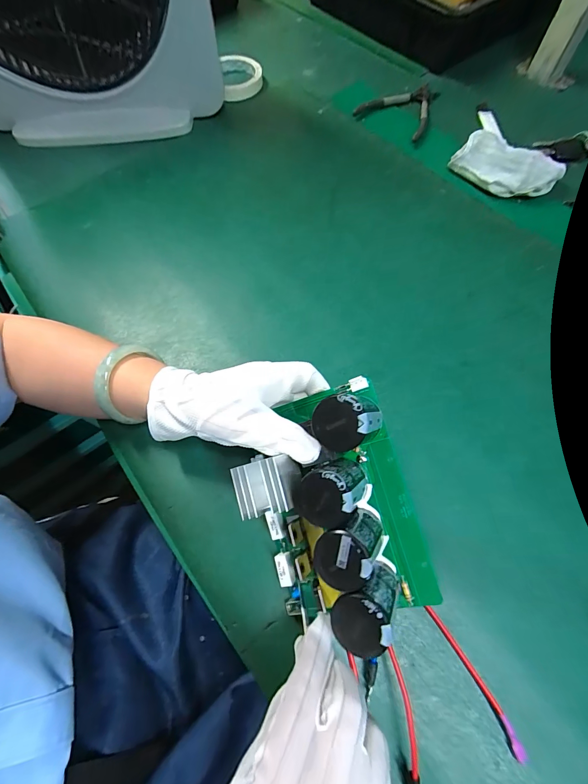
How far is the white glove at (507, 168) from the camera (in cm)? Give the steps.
Edges: (457, 151), (553, 188)
Real span across the line of sight ≈ 13.4 cm
Span in pixels = √((553 − 457)² + (188 − 151)²) = 103 px
Focal length ≈ 330 px
Depth = focal length × real span / span in pixels = 330 × 13.4 / 103 = 42.9 cm
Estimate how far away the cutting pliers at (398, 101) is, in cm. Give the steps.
Edges: (356, 107), (424, 137)
Real span across the line of sight ≈ 11.3 cm
Span in pixels = √((424 − 356)² + (137 − 107)²) = 74 px
Depth = focal length × real span / span in pixels = 330 × 11.3 / 74 = 50.4 cm
